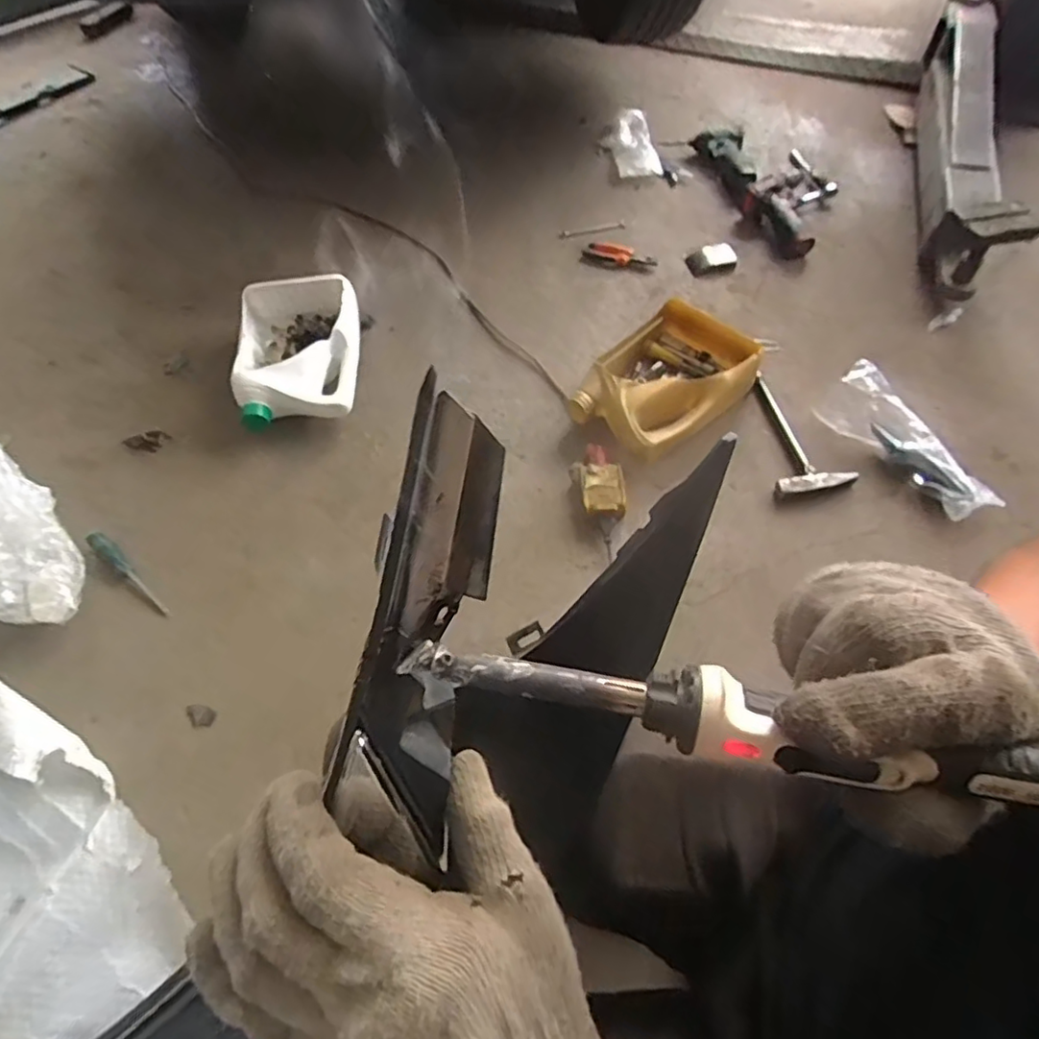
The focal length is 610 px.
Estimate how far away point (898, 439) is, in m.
0.924
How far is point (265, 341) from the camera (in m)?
1.063
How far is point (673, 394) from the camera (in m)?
0.979
